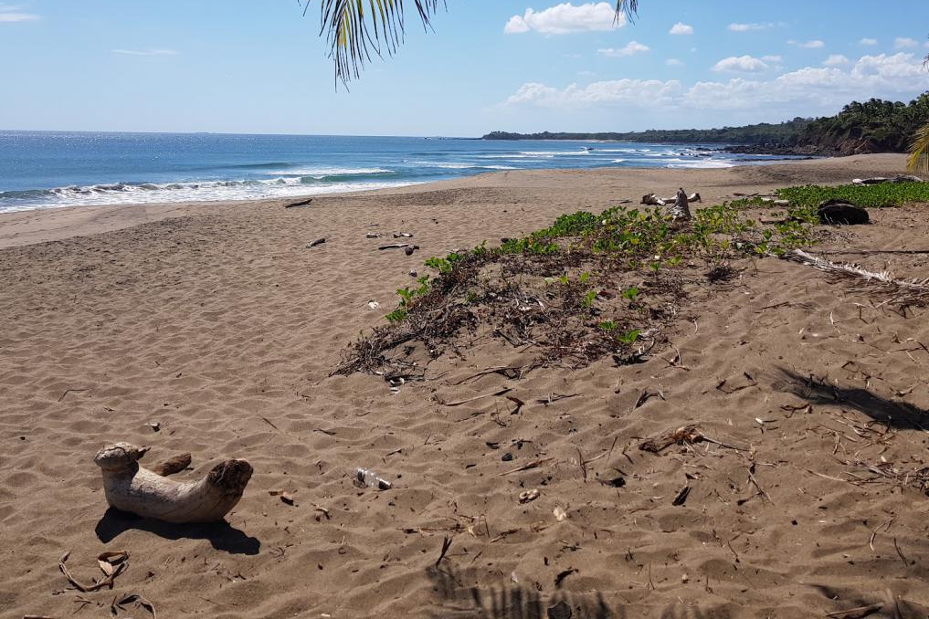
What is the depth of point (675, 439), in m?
3.84
